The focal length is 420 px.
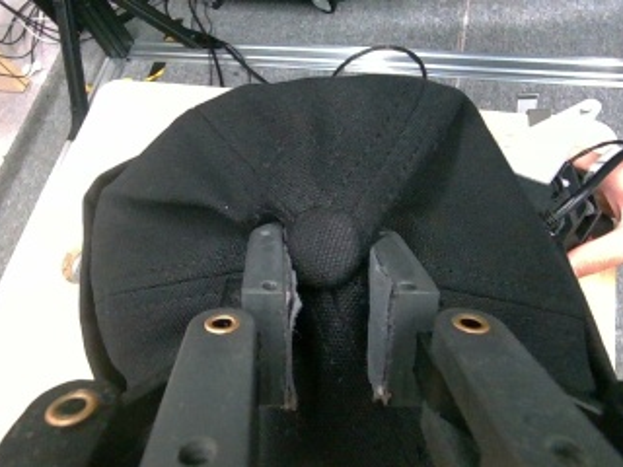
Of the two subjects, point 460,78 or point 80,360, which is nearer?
point 80,360

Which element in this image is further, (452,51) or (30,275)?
(452,51)

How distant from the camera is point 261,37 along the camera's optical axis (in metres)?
1.369

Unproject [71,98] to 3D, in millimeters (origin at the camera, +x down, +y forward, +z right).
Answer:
(-420, 1250, -746)

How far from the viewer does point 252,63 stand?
134.5 centimetres

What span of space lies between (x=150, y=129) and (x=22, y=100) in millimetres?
1258

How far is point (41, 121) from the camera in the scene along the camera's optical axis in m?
1.402

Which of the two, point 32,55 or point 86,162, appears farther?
point 32,55

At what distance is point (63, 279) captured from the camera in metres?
0.455

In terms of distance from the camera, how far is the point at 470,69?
3.995ft

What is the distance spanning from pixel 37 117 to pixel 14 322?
1250mm

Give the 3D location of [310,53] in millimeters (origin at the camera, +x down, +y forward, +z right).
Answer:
(-563, 1322, -6)

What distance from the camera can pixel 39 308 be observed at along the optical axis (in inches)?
17.56

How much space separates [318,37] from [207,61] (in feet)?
1.220

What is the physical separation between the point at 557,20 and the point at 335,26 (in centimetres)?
62.0

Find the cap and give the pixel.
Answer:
(314, 146)

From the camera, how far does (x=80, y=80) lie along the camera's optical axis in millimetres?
1240

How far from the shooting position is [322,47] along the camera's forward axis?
1319 millimetres
